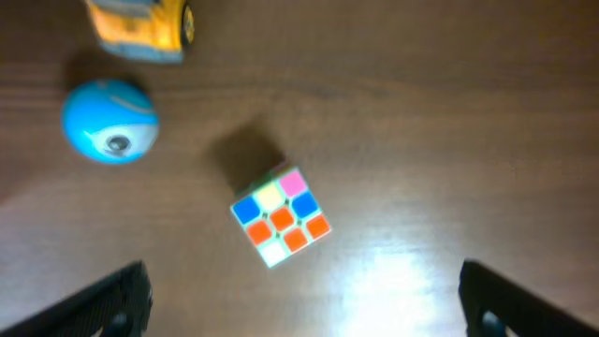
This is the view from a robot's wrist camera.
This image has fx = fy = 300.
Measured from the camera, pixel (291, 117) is 264 mm away.
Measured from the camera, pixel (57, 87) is 240 mm away.
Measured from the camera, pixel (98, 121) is 194 mm away.
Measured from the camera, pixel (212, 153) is 261 mm away.
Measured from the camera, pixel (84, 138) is 195 mm away.
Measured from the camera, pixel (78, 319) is 65 mm away.
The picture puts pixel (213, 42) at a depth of 249 mm.
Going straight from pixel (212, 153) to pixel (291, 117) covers 74 mm.
